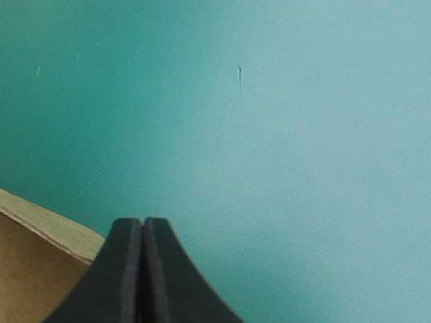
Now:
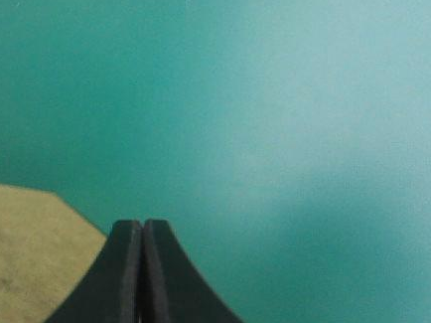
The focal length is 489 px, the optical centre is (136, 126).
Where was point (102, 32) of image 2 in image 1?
[156, 74]
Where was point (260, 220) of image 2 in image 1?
[293, 253]
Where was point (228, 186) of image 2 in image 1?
[266, 222]
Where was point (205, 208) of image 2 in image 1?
[243, 239]
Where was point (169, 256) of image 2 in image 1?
on the gripper
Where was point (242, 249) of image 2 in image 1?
[276, 279]
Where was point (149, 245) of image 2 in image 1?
on the gripper
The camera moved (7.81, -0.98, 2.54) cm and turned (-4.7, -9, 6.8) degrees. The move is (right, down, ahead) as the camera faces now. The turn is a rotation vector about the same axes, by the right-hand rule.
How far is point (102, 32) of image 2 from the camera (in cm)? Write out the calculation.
Match in image 1: (156, 74)
Lens distortion: small
With the camera's turn undone = (156, 74) rotated by (4.7, 9, -6.8) degrees = (226, 25)
Shift in x = 226 - 102 = 124 px
Pixels from centre = 226 - 136 = 90 px
Depth = (focal length * move right - pixels from centre * move ahead) / shift = (489 * 7.81 - 90 * 2.54) / 124 = (3819.09 - 228.6) / 124 = 3590.49 / 124 = 29.0 cm
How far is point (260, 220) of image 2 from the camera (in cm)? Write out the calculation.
Match in image 1: (293, 253)
Lens distortion: small
With the camera's turn undone = (293, 253) rotated by (4.7, 9, -6.8) degrees = (392, 193)
Shift in x = 392 - 260 = 132 px
Pixels from centre = 392 - 136 = 256 px
Depth = (focal length * move right - pixels from centre * move ahead) / shift = (489 * 7.81 - 256 * 2.54) / 132 = (3819.09 - 650.24) / 132 = 3168.85 / 132 = 24.0 cm
